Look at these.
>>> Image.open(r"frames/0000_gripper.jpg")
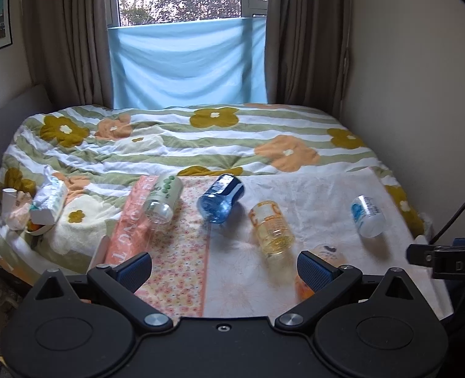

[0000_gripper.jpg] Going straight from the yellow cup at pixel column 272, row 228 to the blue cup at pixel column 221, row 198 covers four inches.
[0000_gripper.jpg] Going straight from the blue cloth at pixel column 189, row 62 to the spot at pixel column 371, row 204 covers fifty-eight inches.
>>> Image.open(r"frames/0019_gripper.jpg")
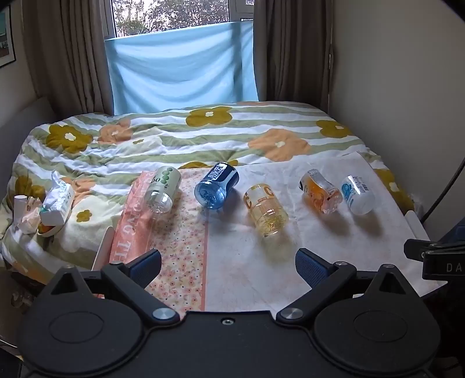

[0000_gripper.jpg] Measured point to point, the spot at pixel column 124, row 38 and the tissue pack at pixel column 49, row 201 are fifty inches apart.
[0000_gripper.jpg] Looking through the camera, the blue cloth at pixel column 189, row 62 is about fifty-five inches away.
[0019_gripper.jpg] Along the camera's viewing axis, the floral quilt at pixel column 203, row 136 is forty inches out.
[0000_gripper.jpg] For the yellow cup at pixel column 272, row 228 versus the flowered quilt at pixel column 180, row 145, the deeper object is the flowered quilt.
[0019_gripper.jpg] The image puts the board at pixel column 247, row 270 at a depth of thirteen inches.
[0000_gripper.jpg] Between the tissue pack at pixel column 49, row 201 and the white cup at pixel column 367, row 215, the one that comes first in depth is the white cup.
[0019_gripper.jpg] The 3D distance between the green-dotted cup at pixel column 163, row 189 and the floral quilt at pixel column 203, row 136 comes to twenty-seven inches.
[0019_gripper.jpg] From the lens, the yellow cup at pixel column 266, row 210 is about fourteen inches away.
